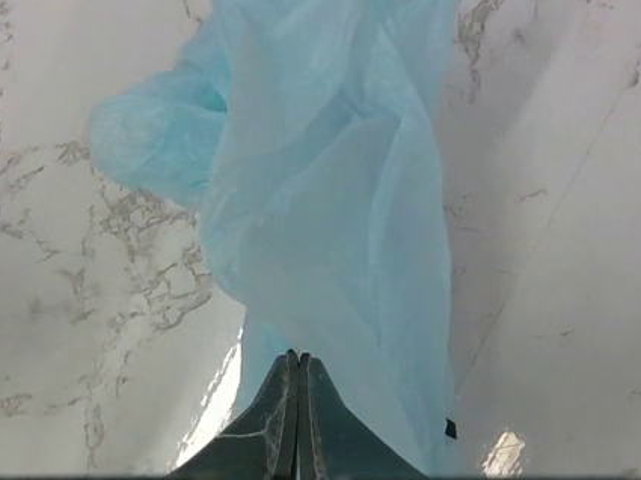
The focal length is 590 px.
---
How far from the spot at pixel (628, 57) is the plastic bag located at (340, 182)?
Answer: 0.138 m
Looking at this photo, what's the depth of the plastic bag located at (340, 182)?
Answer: 0.253 m
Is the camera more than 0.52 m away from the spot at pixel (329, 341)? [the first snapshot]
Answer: no
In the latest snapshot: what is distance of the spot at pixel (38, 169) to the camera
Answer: 0.317 m
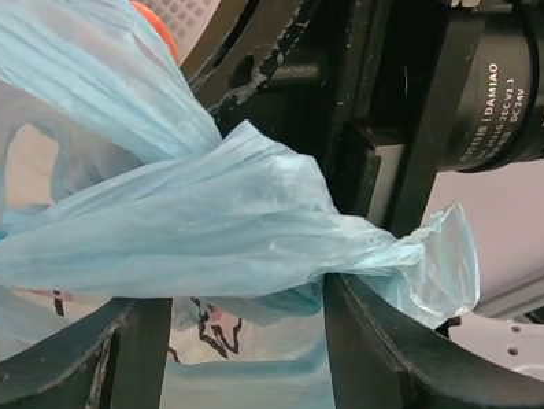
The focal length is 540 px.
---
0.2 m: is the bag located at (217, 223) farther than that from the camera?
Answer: no
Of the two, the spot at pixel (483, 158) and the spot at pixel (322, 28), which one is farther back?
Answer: the spot at pixel (483, 158)
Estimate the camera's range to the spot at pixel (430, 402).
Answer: 0.066 m
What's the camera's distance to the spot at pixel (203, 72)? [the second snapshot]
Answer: 0.143 m
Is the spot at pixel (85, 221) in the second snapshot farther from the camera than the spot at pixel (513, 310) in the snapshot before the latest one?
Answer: no
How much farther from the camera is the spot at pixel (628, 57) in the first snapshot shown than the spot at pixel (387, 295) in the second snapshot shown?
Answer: 0.131 m
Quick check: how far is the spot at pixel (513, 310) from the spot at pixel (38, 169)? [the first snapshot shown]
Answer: 0.253 m
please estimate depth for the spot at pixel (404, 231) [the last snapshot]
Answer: 0.150 m
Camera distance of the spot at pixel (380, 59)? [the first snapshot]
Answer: 0.270 m
